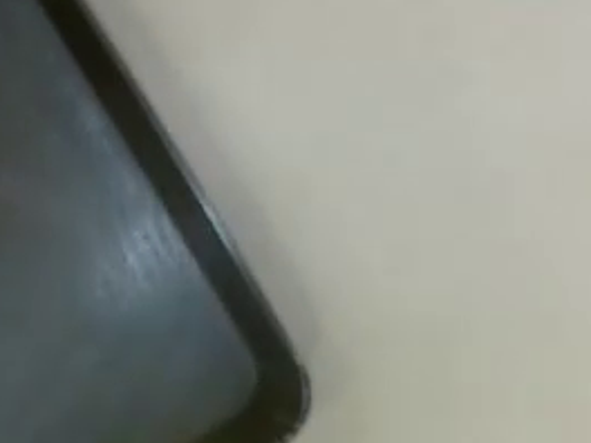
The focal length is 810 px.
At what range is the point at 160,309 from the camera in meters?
0.365

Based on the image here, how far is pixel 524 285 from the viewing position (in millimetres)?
407

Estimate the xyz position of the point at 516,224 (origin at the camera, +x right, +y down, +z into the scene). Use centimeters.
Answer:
(11.2, 0.0, 40.5)

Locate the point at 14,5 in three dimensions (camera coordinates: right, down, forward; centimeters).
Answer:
(-12.5, -10.2, 34.9)

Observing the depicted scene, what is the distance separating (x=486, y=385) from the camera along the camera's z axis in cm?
40.4

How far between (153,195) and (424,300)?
140mm

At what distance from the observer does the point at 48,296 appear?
0.352 metres

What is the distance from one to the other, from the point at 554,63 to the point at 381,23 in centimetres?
9.6

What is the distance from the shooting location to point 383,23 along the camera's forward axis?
388 mm

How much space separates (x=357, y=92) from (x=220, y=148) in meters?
0.071

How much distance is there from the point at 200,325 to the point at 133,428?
5.8 centimetres

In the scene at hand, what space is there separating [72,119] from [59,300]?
0.083 meters

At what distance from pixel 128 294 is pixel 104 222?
0.035m

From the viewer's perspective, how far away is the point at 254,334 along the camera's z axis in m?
0.363

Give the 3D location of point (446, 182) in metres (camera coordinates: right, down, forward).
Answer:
(0.075, -0.020, 0.396)

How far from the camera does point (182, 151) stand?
1.205 feet

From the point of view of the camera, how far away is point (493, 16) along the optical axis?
1.315 ft

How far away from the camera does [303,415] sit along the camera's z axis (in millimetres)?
357
